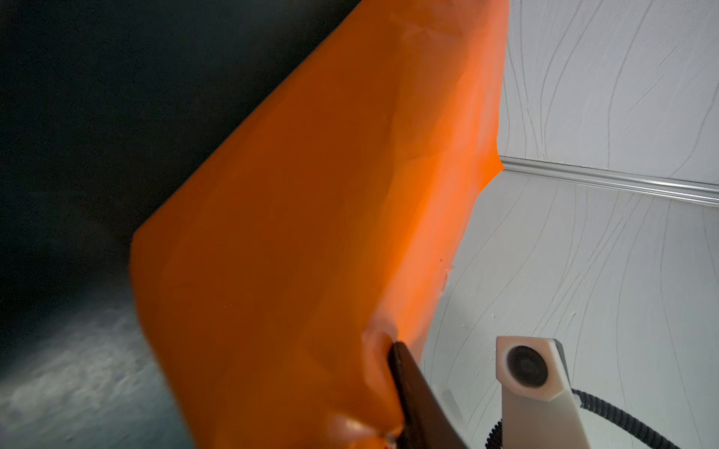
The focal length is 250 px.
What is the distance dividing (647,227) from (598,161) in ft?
0.611

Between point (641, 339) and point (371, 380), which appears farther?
point (641, 339)

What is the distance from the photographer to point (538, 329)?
60.2 centimetres

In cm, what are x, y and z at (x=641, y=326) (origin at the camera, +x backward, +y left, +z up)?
(-54.1, -61.5, -21.8)

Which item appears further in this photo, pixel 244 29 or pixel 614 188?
pixel 614 188

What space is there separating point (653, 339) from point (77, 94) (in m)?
0.880

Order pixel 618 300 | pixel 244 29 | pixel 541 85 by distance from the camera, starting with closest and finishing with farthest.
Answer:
pixel 244 29 → pixel 541 85 → pixel 618 300

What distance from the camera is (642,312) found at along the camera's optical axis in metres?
0.548

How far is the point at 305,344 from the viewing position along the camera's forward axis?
65mm

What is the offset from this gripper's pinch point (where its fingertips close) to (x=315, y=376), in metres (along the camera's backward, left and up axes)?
(0.032, 0.010, 0.014)

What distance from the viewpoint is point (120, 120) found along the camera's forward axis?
70mm

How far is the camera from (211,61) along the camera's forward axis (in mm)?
85

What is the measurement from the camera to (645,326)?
539 millimetres

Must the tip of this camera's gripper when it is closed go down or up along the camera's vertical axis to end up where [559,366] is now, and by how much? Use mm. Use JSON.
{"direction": "down", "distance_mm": 39}

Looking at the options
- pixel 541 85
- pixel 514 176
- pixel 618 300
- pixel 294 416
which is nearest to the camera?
pixel 294 416

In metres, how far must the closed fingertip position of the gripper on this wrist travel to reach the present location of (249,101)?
0.103

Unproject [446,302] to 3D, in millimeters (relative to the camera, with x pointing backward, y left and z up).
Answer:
(-687, -246, -213)

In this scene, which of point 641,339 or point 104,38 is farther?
point 641,339

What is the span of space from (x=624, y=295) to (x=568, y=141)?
1.146 feet

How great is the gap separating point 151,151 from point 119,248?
2.9cm

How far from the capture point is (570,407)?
14.6cm

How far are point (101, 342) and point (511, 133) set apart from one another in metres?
0.754

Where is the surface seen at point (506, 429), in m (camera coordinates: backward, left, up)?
(-0.159, -0.095, -0.125)

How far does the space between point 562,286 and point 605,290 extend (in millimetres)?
83

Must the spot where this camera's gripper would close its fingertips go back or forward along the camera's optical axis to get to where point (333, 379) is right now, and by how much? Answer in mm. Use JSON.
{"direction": "back", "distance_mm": 32}

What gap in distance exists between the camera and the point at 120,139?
0.071 metres

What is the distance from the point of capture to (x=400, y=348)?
0.274 ft
